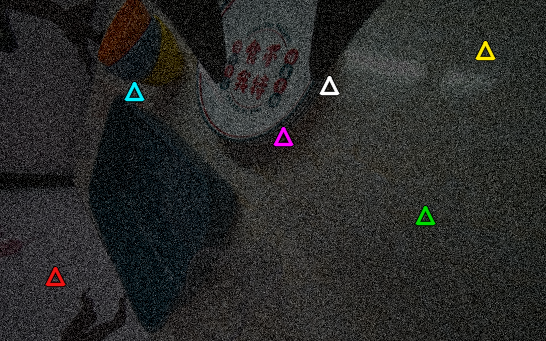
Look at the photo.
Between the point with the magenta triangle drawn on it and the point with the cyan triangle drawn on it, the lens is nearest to the point with the magenta triangle drawn on it.
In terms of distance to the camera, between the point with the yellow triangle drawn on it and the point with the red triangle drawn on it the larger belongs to the point with the red triangle drawn on it.
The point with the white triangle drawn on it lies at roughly 227 mm from the camera.
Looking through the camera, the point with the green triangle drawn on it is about 176 mm away.
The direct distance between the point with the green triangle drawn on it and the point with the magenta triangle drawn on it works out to 172 mm.
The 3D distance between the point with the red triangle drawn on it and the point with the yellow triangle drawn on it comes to 850 mm.
